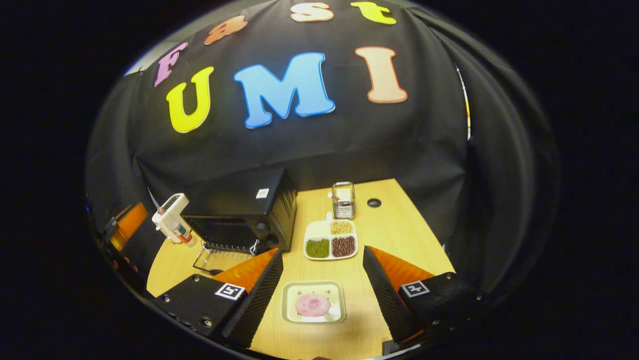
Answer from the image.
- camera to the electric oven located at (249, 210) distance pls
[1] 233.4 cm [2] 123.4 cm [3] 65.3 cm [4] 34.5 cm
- [4]
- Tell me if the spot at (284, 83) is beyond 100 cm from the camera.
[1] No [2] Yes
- [1]
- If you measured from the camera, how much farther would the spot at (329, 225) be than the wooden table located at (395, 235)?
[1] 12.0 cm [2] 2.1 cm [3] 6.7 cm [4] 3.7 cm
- [3]
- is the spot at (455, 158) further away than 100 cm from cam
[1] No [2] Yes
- [1]
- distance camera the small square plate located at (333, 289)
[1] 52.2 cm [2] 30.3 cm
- [2]
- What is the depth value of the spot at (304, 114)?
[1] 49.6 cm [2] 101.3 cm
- [1]
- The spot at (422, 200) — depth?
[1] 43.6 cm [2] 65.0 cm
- [2]
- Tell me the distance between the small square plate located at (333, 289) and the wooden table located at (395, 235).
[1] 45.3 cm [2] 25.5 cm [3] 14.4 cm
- [2]
